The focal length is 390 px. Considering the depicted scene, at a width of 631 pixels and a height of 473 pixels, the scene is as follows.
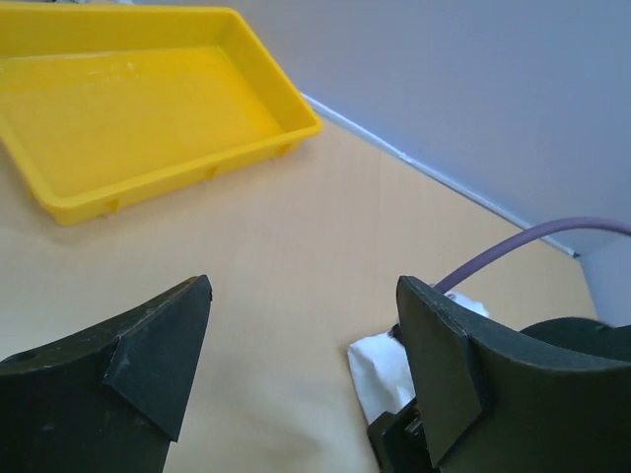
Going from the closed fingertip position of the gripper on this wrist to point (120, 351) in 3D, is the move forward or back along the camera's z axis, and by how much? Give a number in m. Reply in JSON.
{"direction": "back", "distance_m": 0.066}

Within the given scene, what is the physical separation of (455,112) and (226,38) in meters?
0.395

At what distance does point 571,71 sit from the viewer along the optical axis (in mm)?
575

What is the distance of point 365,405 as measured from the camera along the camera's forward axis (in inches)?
17.57

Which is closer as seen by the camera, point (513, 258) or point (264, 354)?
point (264, 354)

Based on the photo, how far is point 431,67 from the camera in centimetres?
60.0

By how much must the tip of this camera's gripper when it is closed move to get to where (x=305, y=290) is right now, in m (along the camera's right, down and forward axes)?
(-0.010, 0.044, 0.331)

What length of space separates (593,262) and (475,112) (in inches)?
20.99

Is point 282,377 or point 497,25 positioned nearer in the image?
point 282,377

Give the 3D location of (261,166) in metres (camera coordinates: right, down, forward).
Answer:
(-0.079, -0.107, 0.541)

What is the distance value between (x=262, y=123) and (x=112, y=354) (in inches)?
21.03

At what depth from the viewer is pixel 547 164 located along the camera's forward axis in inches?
28.56

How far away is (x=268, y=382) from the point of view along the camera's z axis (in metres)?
0.405

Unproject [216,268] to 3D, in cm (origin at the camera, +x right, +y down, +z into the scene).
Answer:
(-11.5, 3.0, 43.5)

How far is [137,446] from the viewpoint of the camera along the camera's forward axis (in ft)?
0.297

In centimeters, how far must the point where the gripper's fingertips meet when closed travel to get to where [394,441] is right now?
14.1

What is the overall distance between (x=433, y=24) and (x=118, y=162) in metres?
0.463

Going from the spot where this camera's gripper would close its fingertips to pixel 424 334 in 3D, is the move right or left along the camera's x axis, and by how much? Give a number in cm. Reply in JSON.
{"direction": "right", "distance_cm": 3.7}

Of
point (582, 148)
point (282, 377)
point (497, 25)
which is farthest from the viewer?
point (582, 148)

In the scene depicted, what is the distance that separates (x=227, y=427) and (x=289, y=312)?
139mm

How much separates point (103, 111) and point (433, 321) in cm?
48.2

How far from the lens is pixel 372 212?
611 millimetres

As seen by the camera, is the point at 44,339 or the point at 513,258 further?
the point at 513,258

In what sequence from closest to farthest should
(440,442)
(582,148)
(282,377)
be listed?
1. (440,442)
2. (282,377)
3. (582,148)

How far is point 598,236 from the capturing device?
871 mm

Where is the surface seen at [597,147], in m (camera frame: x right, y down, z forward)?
(0.498, -0.169, 0.680)

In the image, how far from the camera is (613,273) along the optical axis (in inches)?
33.82
